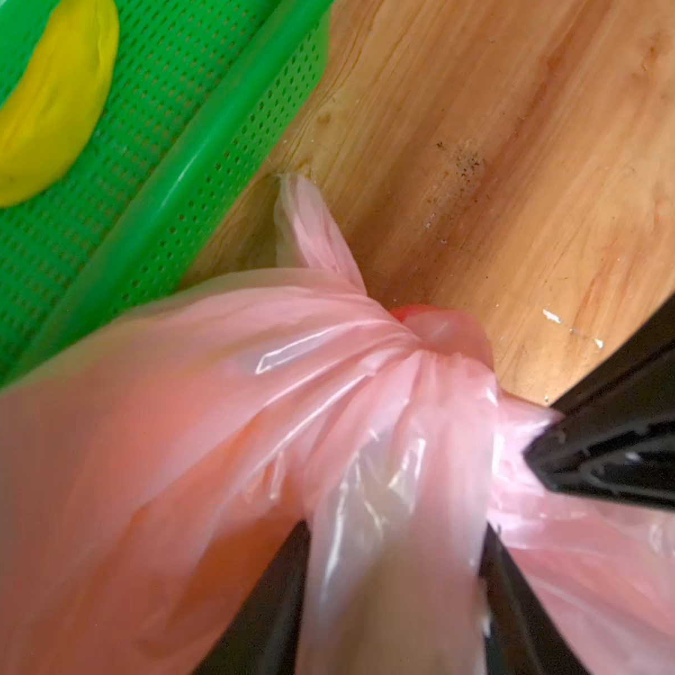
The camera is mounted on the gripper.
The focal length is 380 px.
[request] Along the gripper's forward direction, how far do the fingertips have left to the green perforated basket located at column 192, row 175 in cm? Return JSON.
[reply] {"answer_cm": 12.0}
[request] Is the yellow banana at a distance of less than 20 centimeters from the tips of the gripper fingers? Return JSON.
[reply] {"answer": false}
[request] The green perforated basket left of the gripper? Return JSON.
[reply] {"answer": true}
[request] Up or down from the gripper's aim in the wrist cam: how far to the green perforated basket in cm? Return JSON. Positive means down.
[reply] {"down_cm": -6.8}
